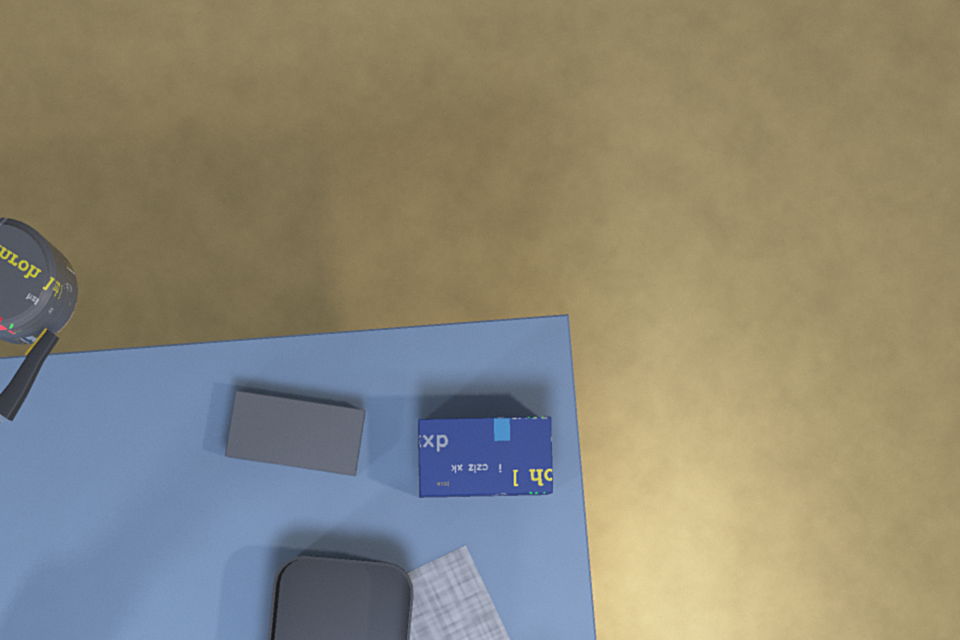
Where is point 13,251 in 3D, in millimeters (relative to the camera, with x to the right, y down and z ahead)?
(-336, -49, 1436)

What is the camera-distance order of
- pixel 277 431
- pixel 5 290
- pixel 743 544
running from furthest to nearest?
pixel 743 544
pixel 277 431
pixel 5 290

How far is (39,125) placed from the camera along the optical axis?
2.60 metres

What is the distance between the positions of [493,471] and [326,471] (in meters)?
0.15

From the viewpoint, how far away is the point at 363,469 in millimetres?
1786

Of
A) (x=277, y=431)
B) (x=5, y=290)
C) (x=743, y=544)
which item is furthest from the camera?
(x=743, y=544)

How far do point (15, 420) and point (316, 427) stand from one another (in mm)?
271

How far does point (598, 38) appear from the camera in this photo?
2.64 metres

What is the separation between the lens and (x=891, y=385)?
8.554 feet

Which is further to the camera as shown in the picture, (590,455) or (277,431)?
(590,455)

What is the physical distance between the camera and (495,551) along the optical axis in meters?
1.78

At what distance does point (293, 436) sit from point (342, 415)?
0.05m

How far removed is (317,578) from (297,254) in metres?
0.89

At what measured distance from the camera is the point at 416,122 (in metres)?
2.62

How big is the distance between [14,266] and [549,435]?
506 millimetres

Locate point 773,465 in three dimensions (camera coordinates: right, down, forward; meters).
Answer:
(0.382, 0.189, 2.590)

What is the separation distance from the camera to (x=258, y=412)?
5.772 feet

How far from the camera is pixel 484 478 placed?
5.619ft

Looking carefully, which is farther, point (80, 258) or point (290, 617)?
point (80, 258)

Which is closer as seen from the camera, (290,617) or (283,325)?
(290,617)

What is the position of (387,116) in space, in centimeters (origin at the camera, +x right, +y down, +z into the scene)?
(-12.2, -26.8, 262.1)

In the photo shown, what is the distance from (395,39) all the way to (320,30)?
10.0 centimetres

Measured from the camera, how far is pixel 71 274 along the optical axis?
4.977 ft
